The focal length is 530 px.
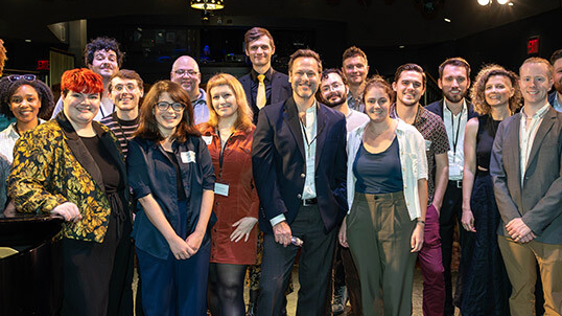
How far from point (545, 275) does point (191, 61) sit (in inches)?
114

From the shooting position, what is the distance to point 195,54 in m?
13.5

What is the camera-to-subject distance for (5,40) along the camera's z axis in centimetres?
1311

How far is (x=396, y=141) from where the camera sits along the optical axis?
328 centimetres

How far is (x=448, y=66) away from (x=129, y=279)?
106 inches

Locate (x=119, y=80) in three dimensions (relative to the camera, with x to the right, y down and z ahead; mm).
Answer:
(-1076, -517, 3592)

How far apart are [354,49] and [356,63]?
123 millimetres

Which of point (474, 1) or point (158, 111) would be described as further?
point (474, 1)

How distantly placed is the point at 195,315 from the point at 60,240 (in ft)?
2.85

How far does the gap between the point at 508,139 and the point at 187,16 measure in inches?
441

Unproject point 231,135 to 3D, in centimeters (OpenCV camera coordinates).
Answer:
(-30, -14, 327)

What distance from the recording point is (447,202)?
3.84 m

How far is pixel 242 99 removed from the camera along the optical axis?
3307 millimetres

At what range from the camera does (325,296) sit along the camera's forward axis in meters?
3.34

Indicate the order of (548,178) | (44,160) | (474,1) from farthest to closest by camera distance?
(474,1) → (548,178) → (44,160)

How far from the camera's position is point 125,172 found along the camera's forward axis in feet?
9.76

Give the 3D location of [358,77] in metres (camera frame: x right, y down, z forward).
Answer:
(0.64, -0.65, 4.38)

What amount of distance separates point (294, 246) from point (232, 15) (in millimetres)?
10979

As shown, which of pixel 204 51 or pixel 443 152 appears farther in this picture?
pixel 204 51

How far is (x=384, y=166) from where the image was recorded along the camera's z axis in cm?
324

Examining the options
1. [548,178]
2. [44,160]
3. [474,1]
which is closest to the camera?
[44,160]

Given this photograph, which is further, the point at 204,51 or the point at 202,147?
the point at 204,51

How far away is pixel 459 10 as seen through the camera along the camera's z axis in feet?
41.9
